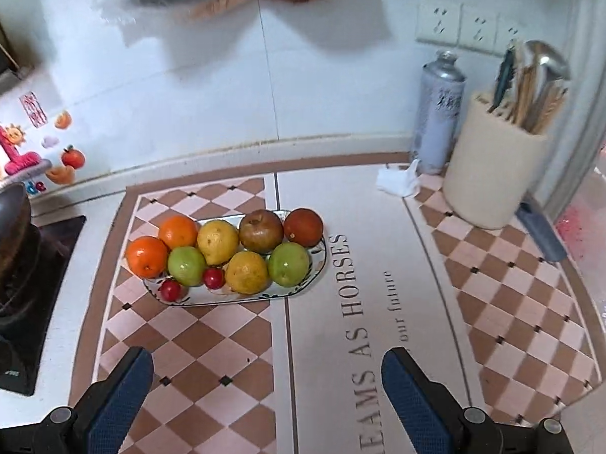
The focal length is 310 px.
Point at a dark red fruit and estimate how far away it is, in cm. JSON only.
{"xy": [303, 227], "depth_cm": 41.7}
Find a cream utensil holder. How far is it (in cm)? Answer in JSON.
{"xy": [494, 164], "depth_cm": 35.7}
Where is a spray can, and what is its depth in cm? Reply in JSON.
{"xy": [440, 111], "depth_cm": 42.7}
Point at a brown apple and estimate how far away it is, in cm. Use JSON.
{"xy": [262, 231], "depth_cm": 42.6}
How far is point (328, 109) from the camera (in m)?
0.526
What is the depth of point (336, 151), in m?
0.595
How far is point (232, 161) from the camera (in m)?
0.604
